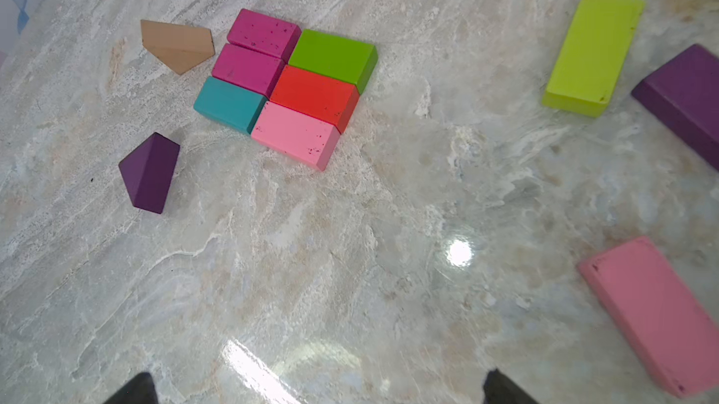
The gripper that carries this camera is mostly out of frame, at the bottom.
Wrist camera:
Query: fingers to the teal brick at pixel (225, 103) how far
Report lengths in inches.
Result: 8.8 inches.
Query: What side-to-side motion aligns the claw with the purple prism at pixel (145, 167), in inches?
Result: 5.6 inches left.
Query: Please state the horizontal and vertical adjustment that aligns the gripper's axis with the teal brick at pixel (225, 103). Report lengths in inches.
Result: 3.2 inches left, 1.3 inches up.
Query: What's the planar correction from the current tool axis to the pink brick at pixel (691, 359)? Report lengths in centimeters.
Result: 15.7 centimeters right, 3.3 centimeters down.
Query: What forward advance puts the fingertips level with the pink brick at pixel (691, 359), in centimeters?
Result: 3.8 centimeters.
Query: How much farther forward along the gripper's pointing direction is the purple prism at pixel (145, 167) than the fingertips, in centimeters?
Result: 17.9 centimeters.
